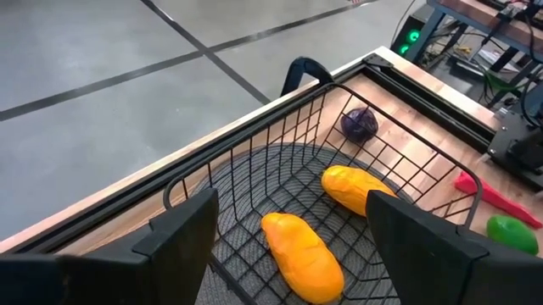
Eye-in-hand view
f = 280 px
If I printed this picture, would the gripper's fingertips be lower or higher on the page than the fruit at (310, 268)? In the picture, the gripper's fingertips appear higher than the fruit at (310, 268).
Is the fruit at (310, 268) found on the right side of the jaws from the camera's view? Yes
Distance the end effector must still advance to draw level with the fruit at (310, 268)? 13.0 cm or so.
